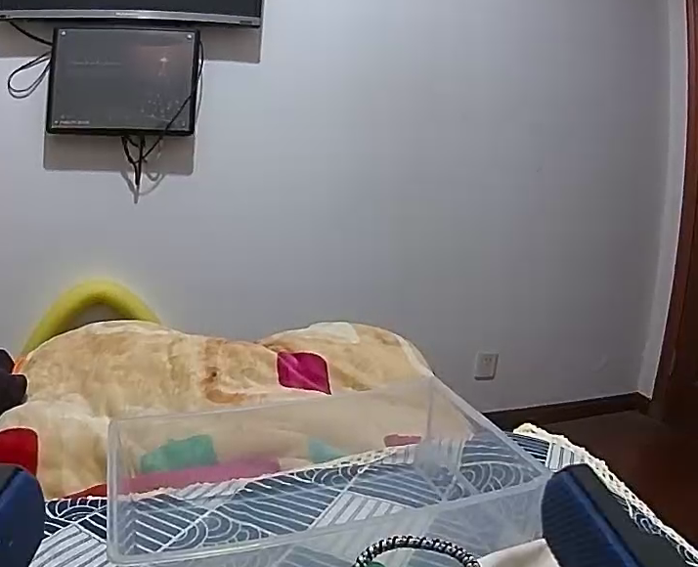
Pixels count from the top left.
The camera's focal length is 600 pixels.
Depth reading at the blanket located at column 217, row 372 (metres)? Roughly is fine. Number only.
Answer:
0.9
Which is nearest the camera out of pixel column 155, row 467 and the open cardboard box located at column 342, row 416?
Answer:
no open cardboard box in this image
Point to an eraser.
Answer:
not in frame
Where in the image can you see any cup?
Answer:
no cup in this image
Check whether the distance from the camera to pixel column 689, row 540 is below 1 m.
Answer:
no
